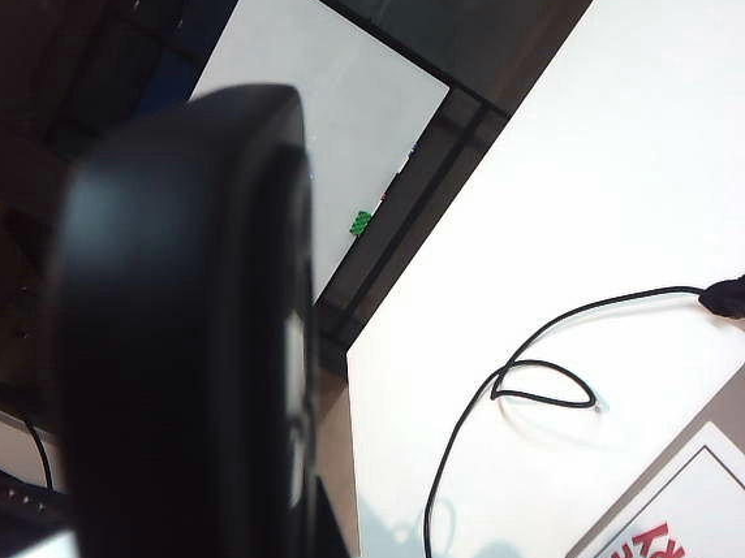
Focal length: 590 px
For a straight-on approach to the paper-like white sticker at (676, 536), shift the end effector 0.144 meters to the right and 0.134 meters down.
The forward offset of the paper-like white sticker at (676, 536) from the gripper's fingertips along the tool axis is 0.089 meters.
